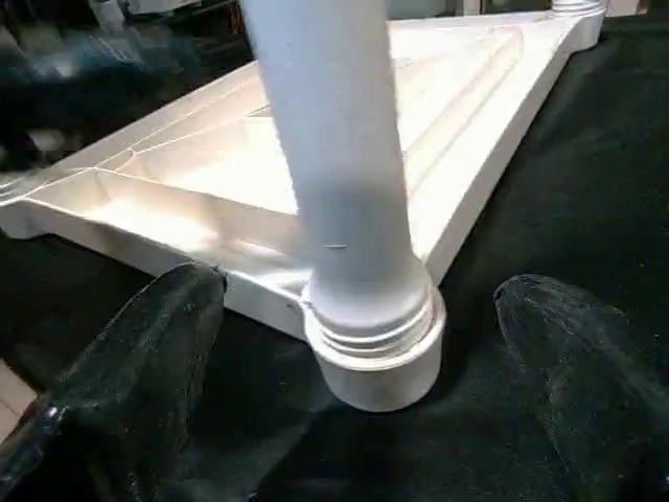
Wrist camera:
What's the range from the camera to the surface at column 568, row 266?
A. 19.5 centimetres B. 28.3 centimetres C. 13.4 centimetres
A
